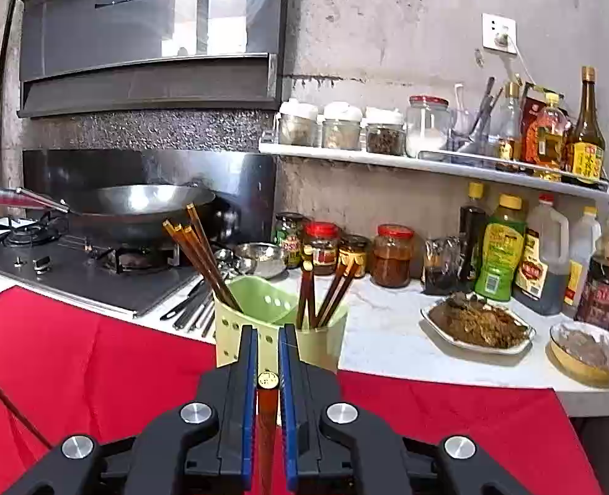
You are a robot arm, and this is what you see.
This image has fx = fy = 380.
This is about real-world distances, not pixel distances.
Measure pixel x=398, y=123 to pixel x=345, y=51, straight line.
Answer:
around 232 mm
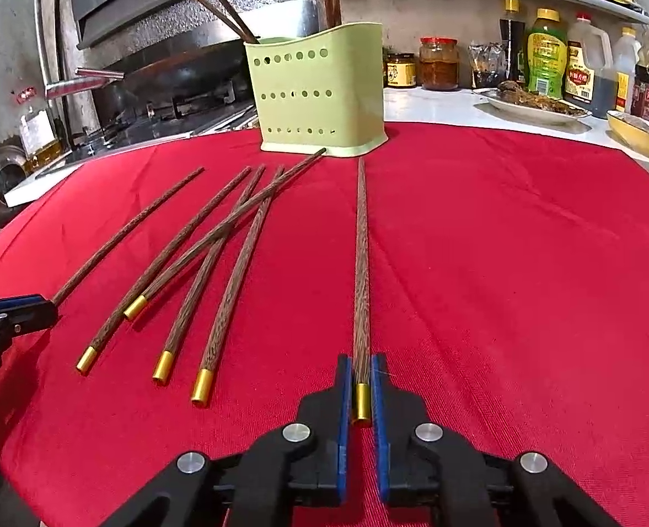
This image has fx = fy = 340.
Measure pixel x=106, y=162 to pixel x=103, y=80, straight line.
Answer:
around 203 mm
